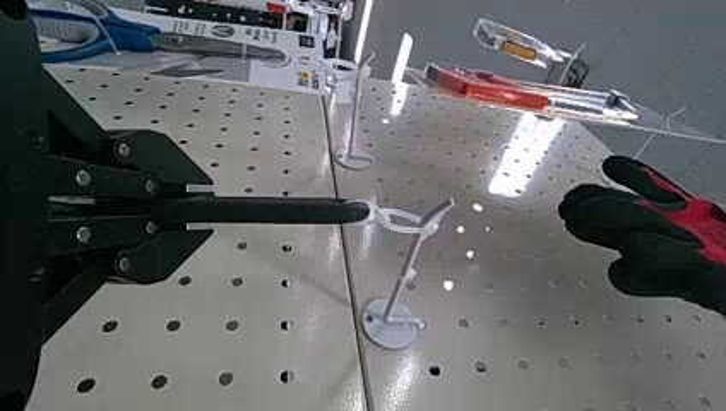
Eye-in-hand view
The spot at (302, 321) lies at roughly 0.210 meters from the camera.
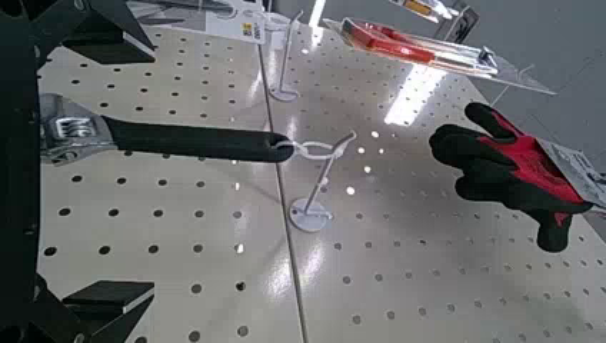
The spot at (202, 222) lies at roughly 0.234 meters from the camera.
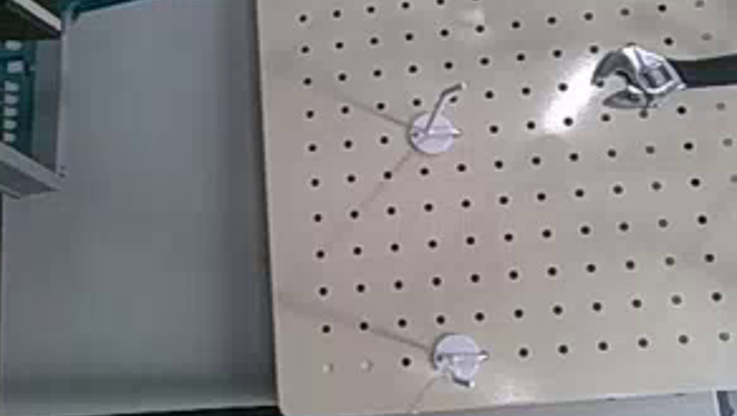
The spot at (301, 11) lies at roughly 0.470 meters from the camera.
